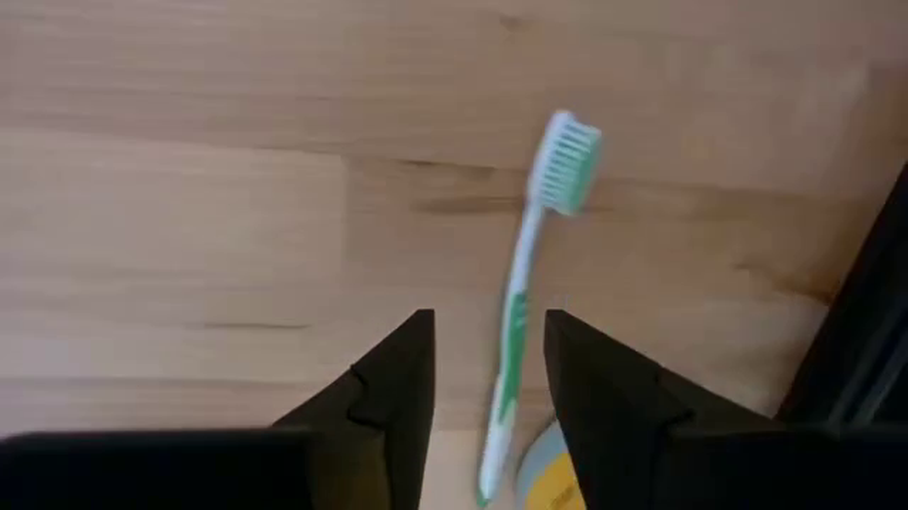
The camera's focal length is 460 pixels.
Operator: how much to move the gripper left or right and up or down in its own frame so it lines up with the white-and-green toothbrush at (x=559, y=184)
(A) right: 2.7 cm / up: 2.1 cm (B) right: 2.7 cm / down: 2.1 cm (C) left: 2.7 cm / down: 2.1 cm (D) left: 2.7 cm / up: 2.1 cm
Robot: A
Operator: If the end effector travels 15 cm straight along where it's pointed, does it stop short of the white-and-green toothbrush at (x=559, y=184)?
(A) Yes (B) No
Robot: B
